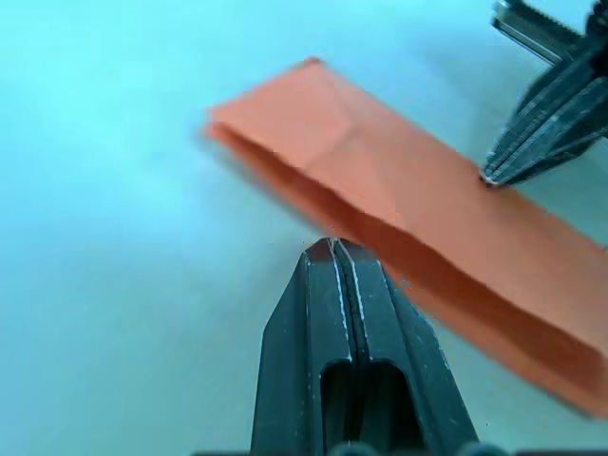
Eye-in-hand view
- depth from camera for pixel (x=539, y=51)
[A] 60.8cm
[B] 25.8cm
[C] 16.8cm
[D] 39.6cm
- C
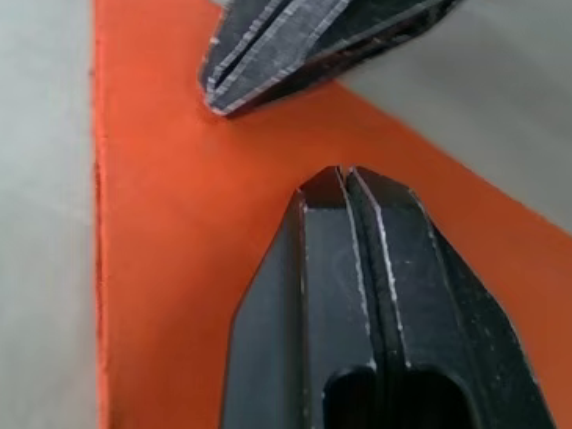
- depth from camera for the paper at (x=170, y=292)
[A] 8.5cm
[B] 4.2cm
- A
